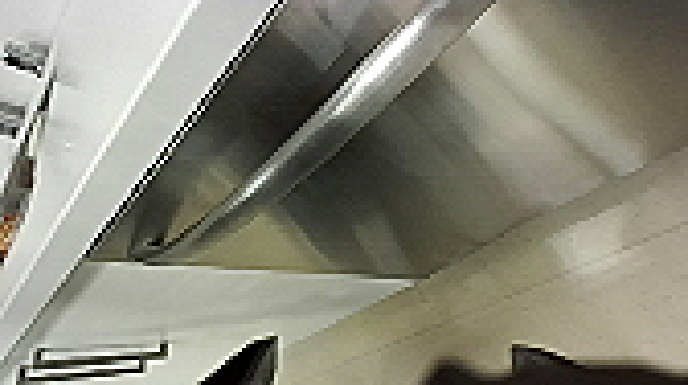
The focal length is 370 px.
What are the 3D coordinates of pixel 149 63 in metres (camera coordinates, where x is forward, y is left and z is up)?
(0.223, 0.117, 0.078)

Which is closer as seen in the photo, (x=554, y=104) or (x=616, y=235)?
(x=554, y=104)

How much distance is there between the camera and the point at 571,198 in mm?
714

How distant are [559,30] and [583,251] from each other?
2.022 ft

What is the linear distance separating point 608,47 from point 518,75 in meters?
0.098

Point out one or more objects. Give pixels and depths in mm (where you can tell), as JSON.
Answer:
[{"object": "dishwasher", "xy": [481, 178]}, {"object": "long steel bar handle", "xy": [317, 133], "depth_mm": 226}]

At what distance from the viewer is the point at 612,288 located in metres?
0.737

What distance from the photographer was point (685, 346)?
65.3cm

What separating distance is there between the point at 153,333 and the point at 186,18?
28.55 inches

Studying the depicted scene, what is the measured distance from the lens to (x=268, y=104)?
10.76 inches

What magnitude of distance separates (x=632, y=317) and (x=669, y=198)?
0.238 m

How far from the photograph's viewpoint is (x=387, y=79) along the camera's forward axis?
7.98 inches

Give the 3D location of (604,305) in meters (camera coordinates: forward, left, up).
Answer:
(0.741, -0.523, -0.227)

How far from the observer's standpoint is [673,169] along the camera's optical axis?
0.710 meters

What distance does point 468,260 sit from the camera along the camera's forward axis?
93.5 centimetres

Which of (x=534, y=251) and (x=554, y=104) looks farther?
(x=534, y=251)

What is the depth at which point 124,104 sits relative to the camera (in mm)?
242

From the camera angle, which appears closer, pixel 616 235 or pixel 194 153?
pixel 194 153
